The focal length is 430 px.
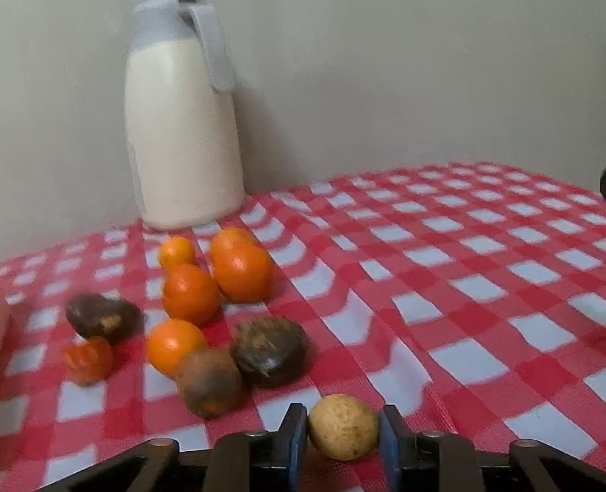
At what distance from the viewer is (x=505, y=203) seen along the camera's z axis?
45.3 cm

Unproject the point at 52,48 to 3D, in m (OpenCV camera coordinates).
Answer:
(-0.340, -0.279, 0.467)

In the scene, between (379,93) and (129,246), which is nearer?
(129,246)

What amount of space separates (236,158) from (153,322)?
10.48 inches

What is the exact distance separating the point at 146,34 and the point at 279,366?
39.1 centimetres

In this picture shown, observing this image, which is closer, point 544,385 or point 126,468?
point 126,468

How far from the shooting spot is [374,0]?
584 mm

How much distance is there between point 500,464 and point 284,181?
1.876ft

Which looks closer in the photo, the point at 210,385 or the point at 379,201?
the point at 210,385

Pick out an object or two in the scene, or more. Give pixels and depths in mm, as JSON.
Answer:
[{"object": "red-and-white checked cloth", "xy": [515, 316], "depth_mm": 236}, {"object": "small round tan fruit", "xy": [344, 425], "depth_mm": 134}, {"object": "cream thermos jug", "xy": [183, 122], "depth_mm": 432}, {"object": "brown-orange fruit", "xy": [209, 382], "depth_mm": 181}]

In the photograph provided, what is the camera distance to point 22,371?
0.238 metres

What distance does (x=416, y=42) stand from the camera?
0.626 m

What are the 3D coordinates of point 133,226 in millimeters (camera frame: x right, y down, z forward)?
(-210, -29, 507)

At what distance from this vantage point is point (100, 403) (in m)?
0.203

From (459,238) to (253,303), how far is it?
0.193 meters

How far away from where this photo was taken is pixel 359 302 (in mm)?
250

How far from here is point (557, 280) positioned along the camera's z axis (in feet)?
0.898

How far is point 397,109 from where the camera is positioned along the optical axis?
0.651 meters
